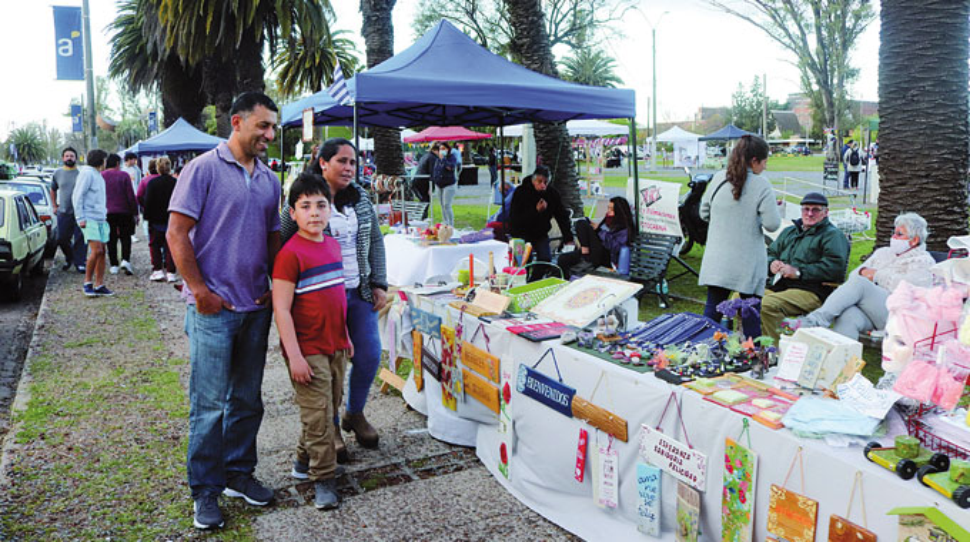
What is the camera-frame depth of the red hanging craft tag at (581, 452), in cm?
326.0
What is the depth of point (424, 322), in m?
4.621
